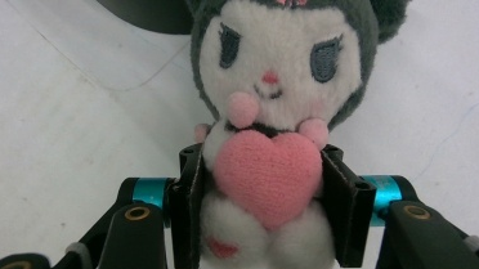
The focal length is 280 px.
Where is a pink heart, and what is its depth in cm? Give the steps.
Location: (268, 170)
Endpoints: (231, 137), (309, 202)
Apparent size = √((309 - 231)² + (202 - 137)²) = 102 px
Actual size ≈ 2.3 cm
Depth = focal length × actual size / apparent size = 280 × 2.3 / 102 = 6.3 cm
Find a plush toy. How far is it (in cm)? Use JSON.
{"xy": [282, 52], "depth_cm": 6.2}
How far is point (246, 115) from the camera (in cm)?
6.5
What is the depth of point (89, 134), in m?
0.15
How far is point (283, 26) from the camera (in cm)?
6.1
